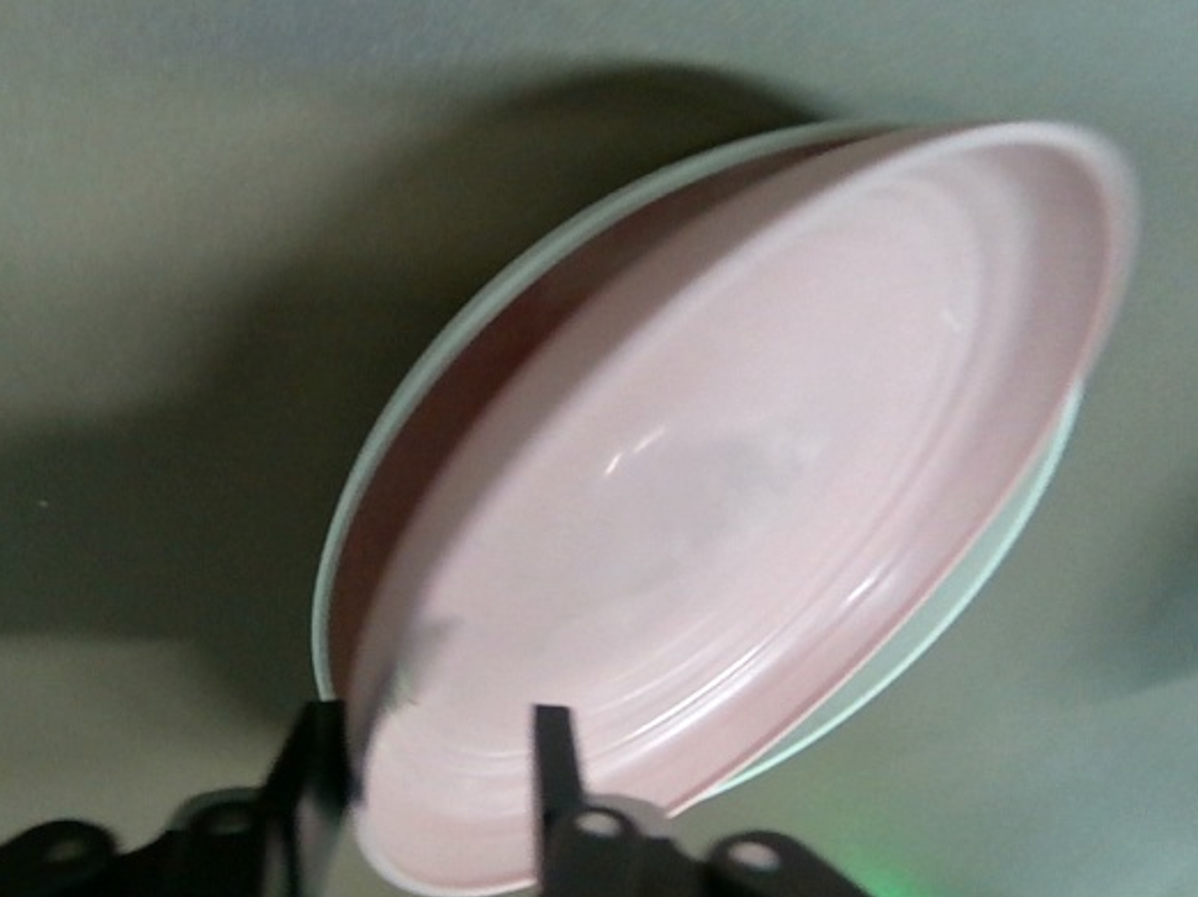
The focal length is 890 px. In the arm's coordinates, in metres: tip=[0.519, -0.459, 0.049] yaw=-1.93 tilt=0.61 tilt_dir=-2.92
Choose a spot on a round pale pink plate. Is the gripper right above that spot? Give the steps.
Round pale pink plate: pixel (712, 441)
Going straight down, the gripper lands at: (403, 698)
Offset right in the image: about 0.073 m
Offset up in the image: about 0.040 m
Image right, in the arm's axes = (cos(yaw), sin(yaw)) = (cos(-1.93), sin(-1.93)) = (-0.352, -0.936)
Image up, in the arm's axes = (-sin(yaw), cos(yaw)) = (0.936, -0.352)
Move = offset right * image right + offset up * image up = 0.073 * (-0.352, -0.936) + 0.040 * (0.936, -0.352) = (0.012, -0.082) m
Goal = tip + move = (0.519, -0.459) + (0.012, -0.082) = (0.531, -0.541) m
Distance to move = sqrt(0.012^2 + (-0.082)^2) = 0.083 m
Lined up (within 0.02 m)? 0.083 >= 0.02, so no
